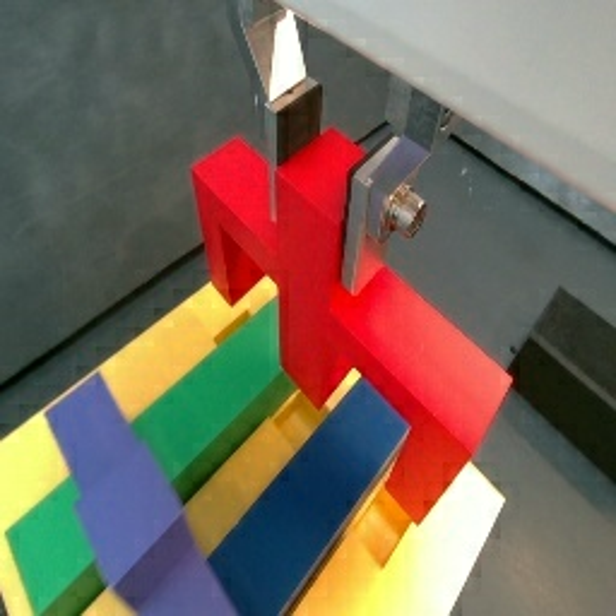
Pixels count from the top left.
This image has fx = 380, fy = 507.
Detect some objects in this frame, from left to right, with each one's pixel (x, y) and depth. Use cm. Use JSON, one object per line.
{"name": "purple block", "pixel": [92, 434], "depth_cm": 18.8}
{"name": "blue block", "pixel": [133, 520], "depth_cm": 14.0}
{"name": "purple block", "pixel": [135, 528], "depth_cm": 13.9}
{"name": "green block", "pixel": [196, 424], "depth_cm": 21.2}
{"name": "blue block", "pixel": [285, 537], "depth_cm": 18.5}
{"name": "yellow board", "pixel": [383, 564], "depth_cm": 23.2}
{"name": "black block", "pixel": [566, 366], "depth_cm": 29.1}

